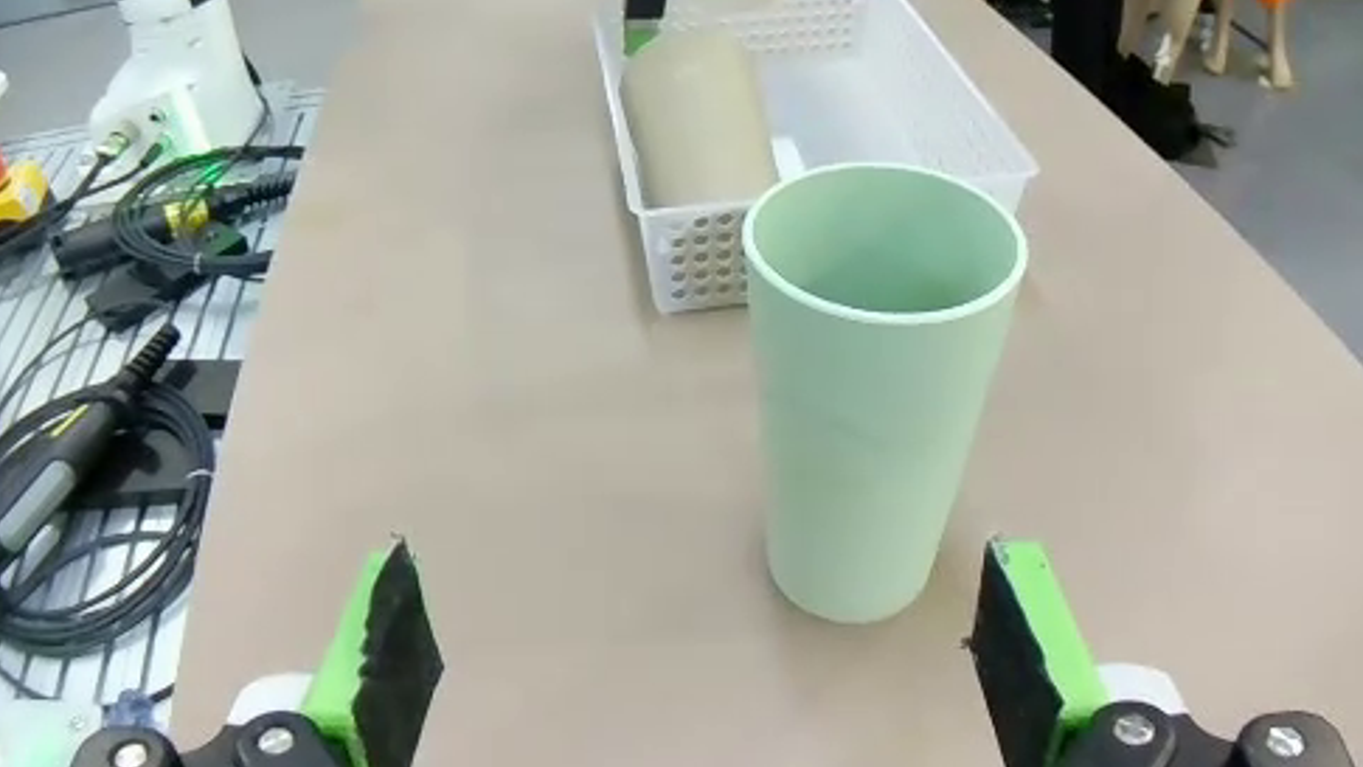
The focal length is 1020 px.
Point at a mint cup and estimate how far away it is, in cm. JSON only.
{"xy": [878, 386], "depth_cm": 28.9}
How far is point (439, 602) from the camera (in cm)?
38.4
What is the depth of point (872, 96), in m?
0.731
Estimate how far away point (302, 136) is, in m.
1.013
